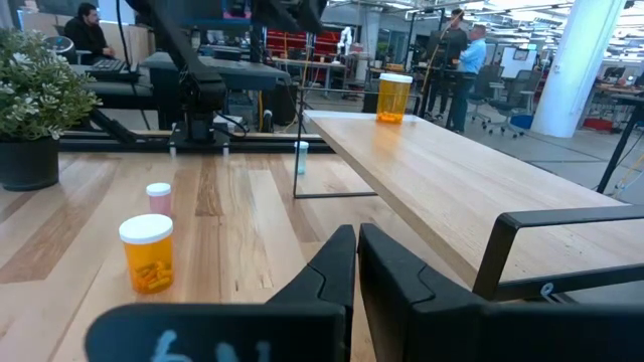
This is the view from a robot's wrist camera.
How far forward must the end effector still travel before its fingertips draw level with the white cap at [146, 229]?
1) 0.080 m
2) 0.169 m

2) 0.169 m

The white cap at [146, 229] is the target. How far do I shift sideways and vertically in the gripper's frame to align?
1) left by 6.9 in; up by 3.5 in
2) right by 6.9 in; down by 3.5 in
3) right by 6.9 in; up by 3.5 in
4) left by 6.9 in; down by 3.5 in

4) left by 6.9 in; down by 3.5 in

